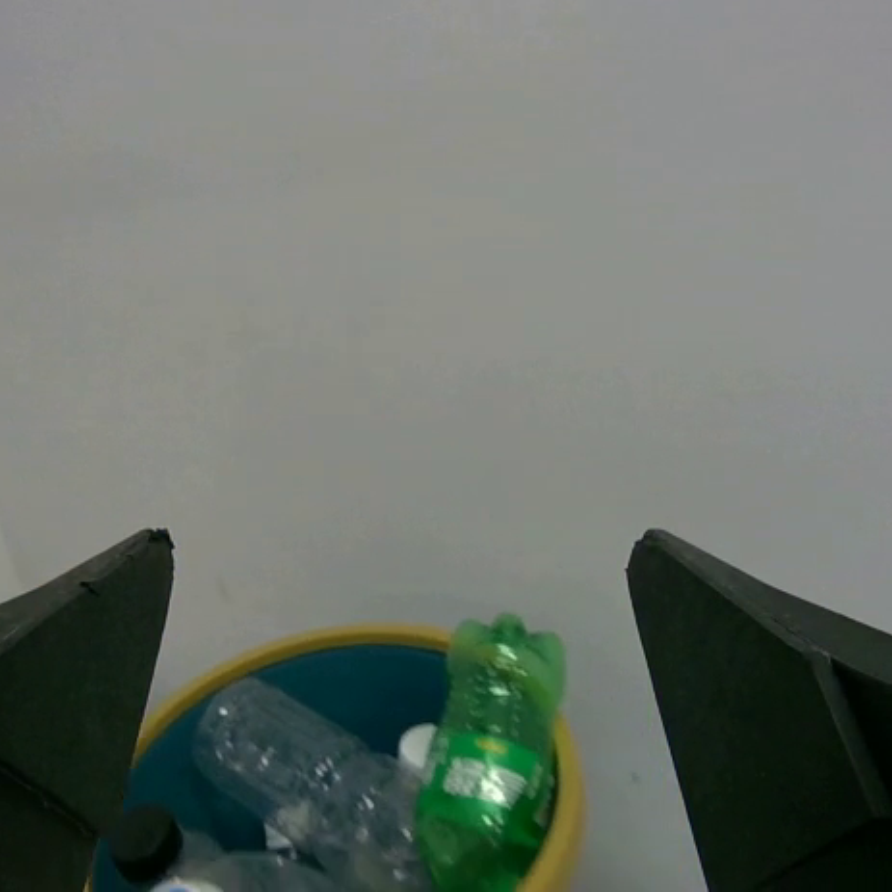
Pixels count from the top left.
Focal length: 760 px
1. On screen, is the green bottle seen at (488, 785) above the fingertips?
no
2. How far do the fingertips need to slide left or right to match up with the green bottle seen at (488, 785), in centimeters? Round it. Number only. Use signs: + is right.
3
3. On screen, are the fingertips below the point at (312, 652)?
no
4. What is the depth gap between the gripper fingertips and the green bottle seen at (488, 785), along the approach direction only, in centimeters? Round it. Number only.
2
